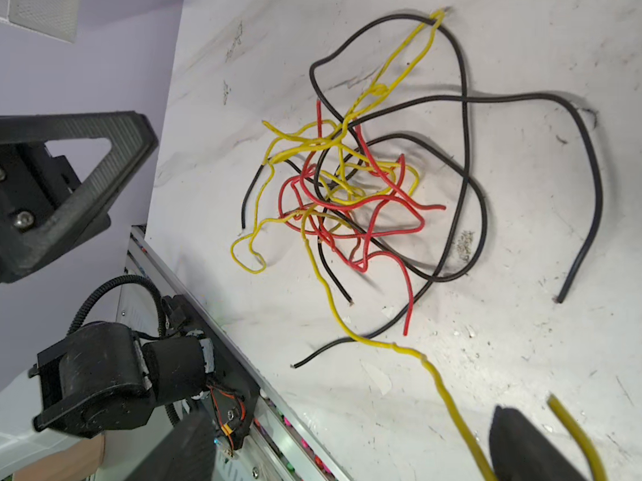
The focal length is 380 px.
<question>Compute the norm of the vector from the surface at <522, 235> to the surface at <31, 17>. Report lengths in cm. Format: JSON</question>
<answer>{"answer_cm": 46.9}</answer>
<question>With the surface at <521, 447> as zero, what's the depth of the surface at <198, 128>, in cm? Format: JSON</question>
<answer>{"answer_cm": 41.6}</answer>
<question>Depth-wise, the surface at <606, 141> or the surface at <348, 306>: which comes first? Format: JSON</question>
<answer>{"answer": "surface at <606, 141>"}</answer>
